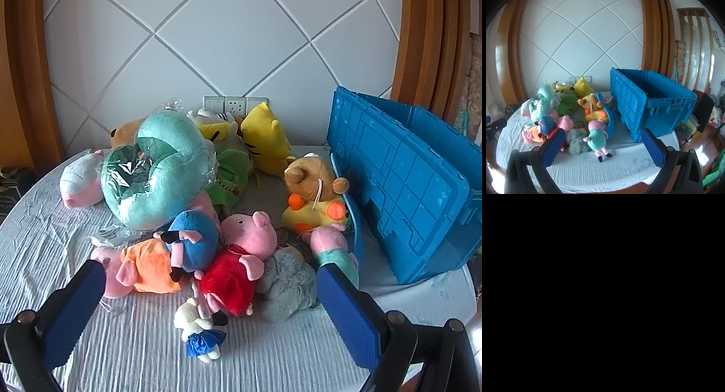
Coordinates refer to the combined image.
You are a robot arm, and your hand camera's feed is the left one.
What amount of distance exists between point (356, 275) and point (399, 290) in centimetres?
18.1

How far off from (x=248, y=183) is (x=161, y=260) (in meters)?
0.424

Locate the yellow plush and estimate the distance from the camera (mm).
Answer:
(264,138), 671 mm

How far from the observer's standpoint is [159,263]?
0.407 meters

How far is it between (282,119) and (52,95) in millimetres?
943

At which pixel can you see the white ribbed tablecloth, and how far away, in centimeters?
(143, 365), 32.5 centimeters

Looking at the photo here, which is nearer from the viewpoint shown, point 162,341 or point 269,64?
point 162,341

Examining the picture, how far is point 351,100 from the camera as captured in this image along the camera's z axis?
25.41 inches

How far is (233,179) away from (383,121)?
1.340ft

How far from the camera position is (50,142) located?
0.773m

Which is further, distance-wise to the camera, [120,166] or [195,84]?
[195,84]

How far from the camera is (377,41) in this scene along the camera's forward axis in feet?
2.792

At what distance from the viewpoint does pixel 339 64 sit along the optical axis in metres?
0.905

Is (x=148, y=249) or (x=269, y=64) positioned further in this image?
(x=269, y=64)

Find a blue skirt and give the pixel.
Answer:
(204, 344)

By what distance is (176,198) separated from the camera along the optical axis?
46.1 cm

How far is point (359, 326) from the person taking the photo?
7.5 cm

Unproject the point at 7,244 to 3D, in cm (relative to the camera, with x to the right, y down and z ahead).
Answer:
(-60.6, 13.7, 44.4)

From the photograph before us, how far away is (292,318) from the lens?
1.417ft

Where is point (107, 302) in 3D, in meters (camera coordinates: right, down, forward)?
(-0.249, 0.209, 0.405)
